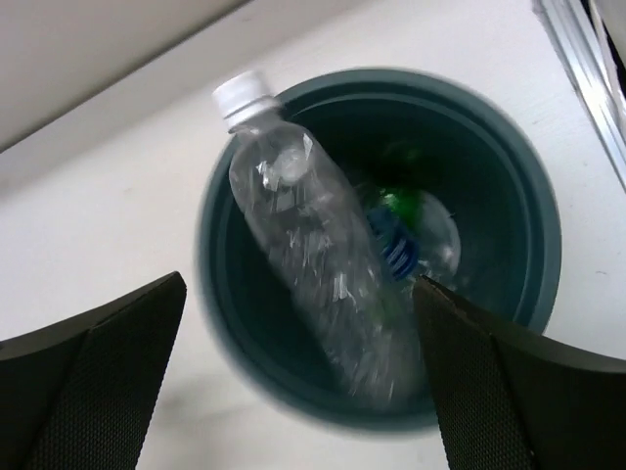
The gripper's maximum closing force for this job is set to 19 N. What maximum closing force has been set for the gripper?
19 N
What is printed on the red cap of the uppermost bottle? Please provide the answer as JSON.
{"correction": "The cap of the uppermost bottle is white, not red, and no printing is discernible on it."}
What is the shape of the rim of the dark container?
Round
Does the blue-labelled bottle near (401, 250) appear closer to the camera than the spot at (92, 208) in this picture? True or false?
True
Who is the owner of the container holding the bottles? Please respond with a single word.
Unknown
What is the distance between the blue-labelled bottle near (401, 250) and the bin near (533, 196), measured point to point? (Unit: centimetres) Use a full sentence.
Going straight from the blue-labelled bottle near (401, 250) to the bin near (533, 196) covers 12.8 centimeters.
